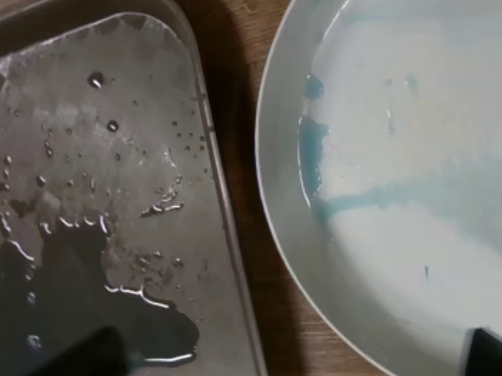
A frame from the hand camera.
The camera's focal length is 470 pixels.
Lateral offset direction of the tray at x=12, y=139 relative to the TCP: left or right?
left
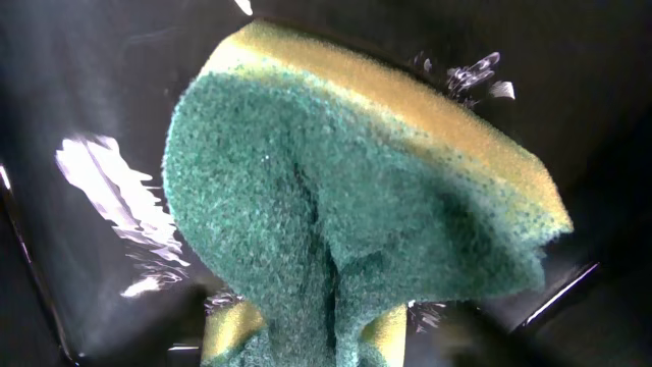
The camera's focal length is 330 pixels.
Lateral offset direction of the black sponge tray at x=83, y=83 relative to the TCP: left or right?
left
